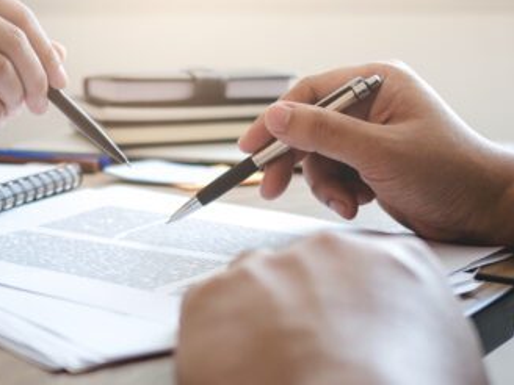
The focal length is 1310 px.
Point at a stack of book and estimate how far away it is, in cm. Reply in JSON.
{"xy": [180, 105], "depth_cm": 99.0}
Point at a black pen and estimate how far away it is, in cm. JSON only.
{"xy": [275, 147], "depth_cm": 71.7}
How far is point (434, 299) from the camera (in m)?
0.507
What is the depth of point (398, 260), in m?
0.515
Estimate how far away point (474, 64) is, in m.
1.094
